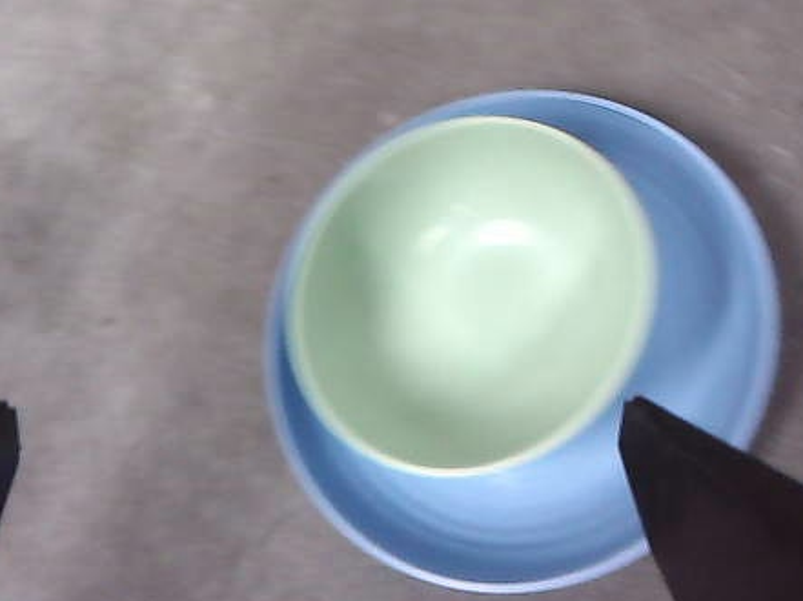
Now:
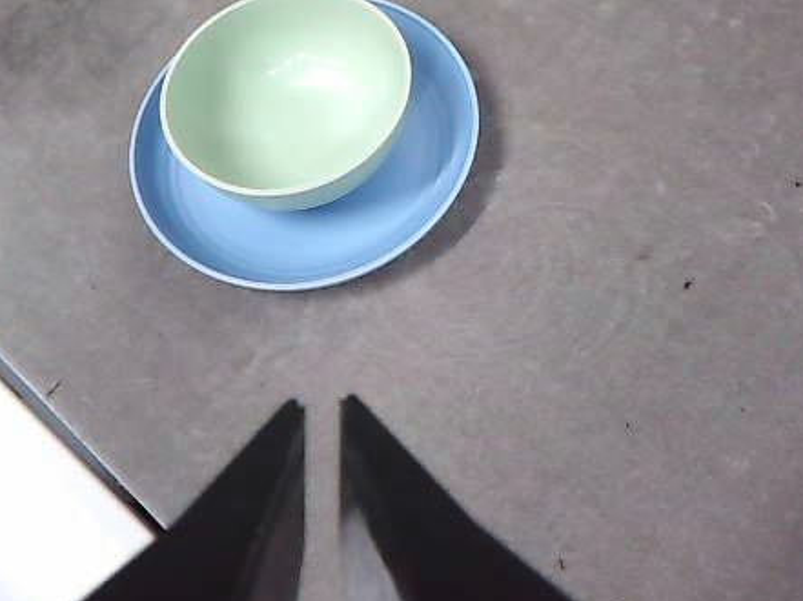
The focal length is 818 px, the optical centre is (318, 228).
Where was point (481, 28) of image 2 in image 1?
[388, 62]
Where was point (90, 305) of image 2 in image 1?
[80, 532]
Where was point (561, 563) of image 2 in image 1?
out of view
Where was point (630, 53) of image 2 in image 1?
[560, 24]
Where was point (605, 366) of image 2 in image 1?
hidden
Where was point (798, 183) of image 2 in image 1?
out of view
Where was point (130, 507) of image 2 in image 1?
out of view
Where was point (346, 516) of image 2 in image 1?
on the gripper
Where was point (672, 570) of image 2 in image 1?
out of view
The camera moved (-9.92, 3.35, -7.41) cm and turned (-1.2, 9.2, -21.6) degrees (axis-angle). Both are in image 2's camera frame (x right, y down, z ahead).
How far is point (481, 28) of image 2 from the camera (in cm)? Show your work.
Match in image 1: (388, 62)
Lens distortion: small
With the camera's turn undone = (388, 62) rotated by (1.2, -9.2, 21.6) degrees = (319, 59)
Parallax in x = 319 − 481 = -162 px
Pixels from centre = 319 − 318 = 1 px
Depth = (focal length × move right − pixels from centre × move ahead) ÷ parallax = (818 × (-9.92) − 1 × (-7.41)) ÷ (-162) = (-8114.56 − (-7.41)) ÷ (-162) = -8107.15 ÷ (-162) = 50.0 cm
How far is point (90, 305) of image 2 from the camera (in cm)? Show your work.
Match in image 1: (80, 532)
Lens distortion: small
With the camera's turn undone = (80, 532) rotated by (1.2, -9.2, 21.6) degrees = (-167, 393)
Parallax in x = -167 − 90 = -257 px
Pixels from centre = -167 − 318 = -485 px
Depth = (focal length × move right − pixels from centre × move ahead) ÷ parallax = (818 × (-9.92) − (-485) × (-7.41)) ÷ (-257) = (-8114.56 − 3593.85) ÷ (-257) = -11708.41 ÷ (-257) = 45.6 cm
